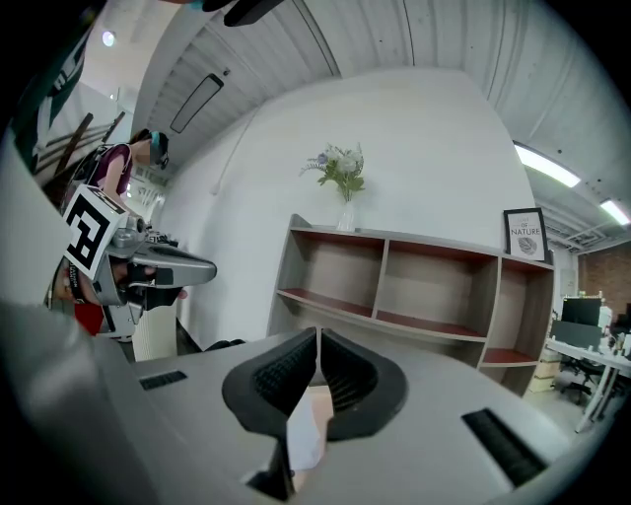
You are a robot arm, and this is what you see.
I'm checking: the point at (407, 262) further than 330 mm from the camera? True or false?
True.
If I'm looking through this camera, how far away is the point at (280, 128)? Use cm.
94.1 cm.
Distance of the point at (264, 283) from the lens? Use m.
0.687 m.
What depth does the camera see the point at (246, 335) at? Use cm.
67.5 cm.
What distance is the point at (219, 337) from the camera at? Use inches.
30.0 in.
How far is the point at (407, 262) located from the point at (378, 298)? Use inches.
7.8 in.
